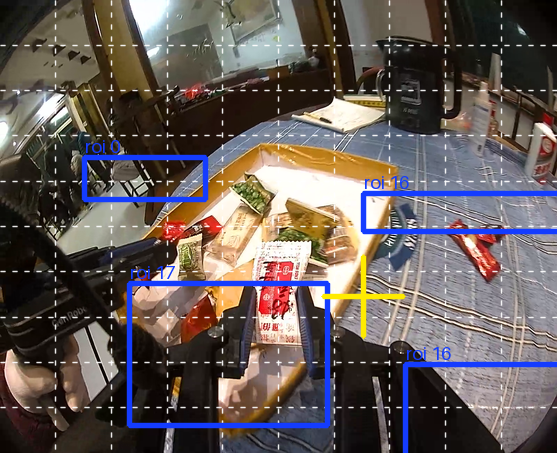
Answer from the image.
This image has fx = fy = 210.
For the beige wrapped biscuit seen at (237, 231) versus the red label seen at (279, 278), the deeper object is the beige wrapped biscuit.
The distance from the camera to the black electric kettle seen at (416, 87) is 12 inches.
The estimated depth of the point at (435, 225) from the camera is 8 inches.
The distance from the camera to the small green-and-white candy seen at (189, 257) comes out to 9 inches.
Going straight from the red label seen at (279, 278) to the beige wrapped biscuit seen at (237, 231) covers 5 inches.
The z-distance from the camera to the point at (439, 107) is 12 inches.
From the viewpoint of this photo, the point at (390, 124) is 17 inches away.
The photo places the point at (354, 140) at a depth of 15 inches.
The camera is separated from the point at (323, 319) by 4 inches.
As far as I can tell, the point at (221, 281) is 7 inches from the camera.
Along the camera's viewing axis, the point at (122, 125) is 35 inches out.
